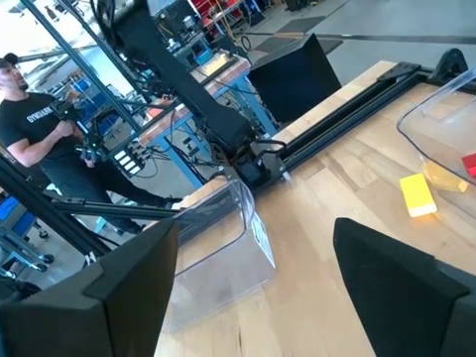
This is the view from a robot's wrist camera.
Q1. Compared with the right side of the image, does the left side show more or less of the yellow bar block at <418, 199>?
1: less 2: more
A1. 1: less

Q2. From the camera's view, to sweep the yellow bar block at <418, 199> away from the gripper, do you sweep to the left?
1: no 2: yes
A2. 1: no

